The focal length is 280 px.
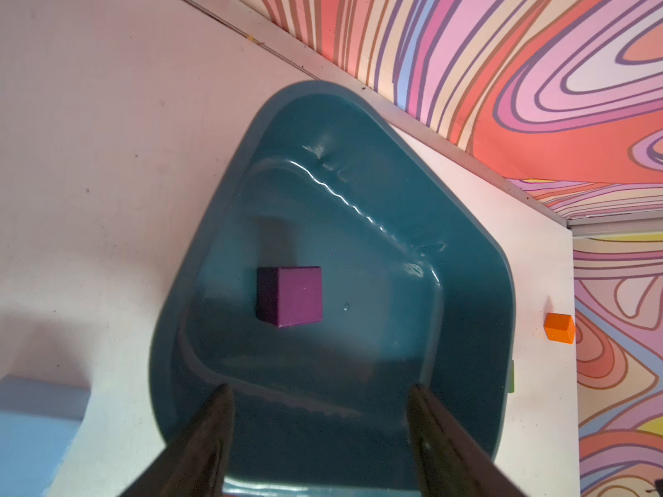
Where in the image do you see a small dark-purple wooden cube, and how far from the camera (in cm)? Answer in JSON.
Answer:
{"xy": [295, 295], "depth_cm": 15.2}

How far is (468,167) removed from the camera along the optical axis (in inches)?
13.53

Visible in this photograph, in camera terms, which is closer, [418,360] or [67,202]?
[67,202]

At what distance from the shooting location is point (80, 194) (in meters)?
0.12

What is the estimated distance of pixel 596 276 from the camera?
58.9 cm

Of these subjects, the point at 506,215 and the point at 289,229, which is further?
the point at 506,215

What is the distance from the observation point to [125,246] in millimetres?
129

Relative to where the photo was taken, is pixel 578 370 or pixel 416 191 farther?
pixel 578 370

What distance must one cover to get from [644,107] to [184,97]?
1.348 ft

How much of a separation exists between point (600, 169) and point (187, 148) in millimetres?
517

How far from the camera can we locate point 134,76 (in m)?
0.13

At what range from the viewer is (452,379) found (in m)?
0.24

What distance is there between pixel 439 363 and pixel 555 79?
0.848 ft

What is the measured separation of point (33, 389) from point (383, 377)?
0.20 meters

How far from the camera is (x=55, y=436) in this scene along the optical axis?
0.09 metres

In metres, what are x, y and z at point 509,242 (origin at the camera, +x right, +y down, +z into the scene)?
(0.237, -0.008, 0.383)

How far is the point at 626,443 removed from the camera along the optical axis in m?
0.52

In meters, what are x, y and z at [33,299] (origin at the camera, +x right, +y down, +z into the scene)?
(-0.123, 0.020, 0.109)
